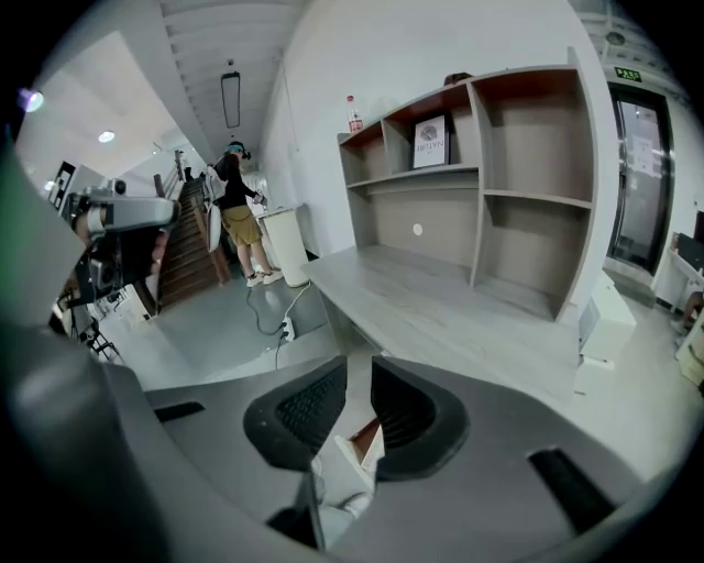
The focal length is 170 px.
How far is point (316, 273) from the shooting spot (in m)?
0.733

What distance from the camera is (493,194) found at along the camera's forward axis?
295mm

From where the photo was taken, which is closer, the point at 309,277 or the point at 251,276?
the point at 309,277

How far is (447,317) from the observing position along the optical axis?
0.366 m

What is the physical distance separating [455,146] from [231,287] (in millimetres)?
2637

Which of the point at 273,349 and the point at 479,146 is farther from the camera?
the point at 273,349

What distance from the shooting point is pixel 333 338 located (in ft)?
3.443

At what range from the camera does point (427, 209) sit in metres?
0.602

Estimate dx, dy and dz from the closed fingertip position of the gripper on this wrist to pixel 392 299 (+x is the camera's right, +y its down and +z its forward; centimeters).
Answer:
(11.6, 1.1, 36.2)

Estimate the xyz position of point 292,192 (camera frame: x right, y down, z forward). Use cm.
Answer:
(-85.5, -115.8, 205.7)

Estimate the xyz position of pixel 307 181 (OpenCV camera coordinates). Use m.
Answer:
(-0.472, -0.961, 1.505)

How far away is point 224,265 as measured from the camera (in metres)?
2.211

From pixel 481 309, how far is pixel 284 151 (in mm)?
2528

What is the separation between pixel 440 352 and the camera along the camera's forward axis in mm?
288

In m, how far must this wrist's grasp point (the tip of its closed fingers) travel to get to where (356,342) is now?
1.137

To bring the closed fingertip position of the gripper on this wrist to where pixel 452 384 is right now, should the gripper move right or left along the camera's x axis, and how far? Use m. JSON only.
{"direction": "right", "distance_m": 0.054}

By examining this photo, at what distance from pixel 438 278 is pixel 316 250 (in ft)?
5.824

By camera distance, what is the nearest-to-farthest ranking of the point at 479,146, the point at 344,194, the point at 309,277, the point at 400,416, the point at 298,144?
1. the point at 400,416
2. the point at 479,146
3. the point at 309,277
4. the point at 344,194
5. the point at 298,144

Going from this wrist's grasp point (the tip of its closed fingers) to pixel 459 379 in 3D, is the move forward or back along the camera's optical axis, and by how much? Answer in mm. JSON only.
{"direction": "back", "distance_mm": 39}

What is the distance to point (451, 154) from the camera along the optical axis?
1.387ft

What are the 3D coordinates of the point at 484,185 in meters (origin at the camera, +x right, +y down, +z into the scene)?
(0.314, -0.223, 0.310)

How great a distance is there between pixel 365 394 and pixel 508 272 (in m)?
0.950

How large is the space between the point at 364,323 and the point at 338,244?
3.783 feet

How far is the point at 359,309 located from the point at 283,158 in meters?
2.458

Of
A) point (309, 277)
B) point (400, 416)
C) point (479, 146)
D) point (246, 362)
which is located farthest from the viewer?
point (246, 362)

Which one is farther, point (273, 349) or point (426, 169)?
point (273, 349)

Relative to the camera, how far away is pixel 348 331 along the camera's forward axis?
3.527 feet
